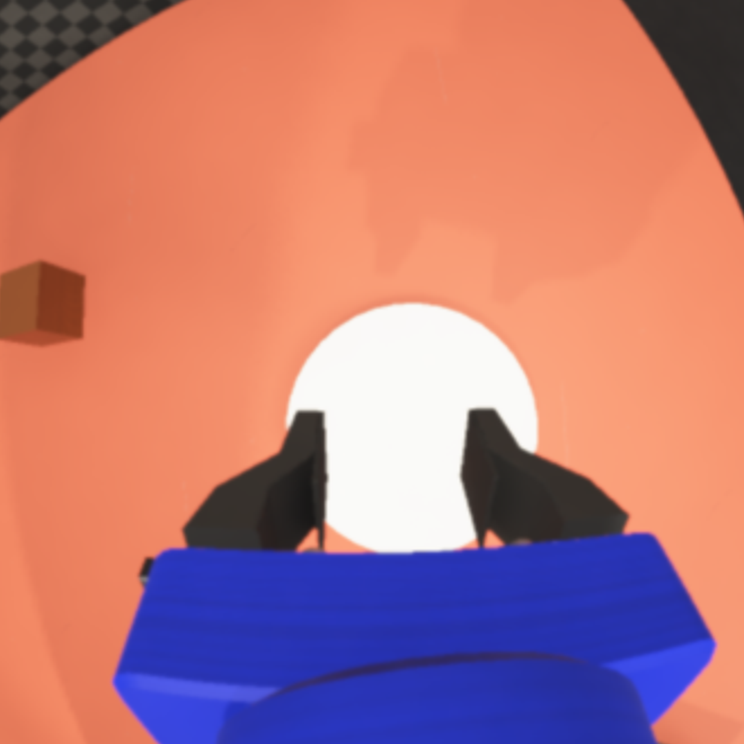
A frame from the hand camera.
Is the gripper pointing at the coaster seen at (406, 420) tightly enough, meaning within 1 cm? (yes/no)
no
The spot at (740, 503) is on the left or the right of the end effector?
Right, no doubt.
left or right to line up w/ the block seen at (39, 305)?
My answer: left.
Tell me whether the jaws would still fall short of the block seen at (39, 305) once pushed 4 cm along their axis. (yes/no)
yes
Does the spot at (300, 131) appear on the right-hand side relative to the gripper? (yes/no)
no
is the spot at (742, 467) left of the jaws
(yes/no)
no
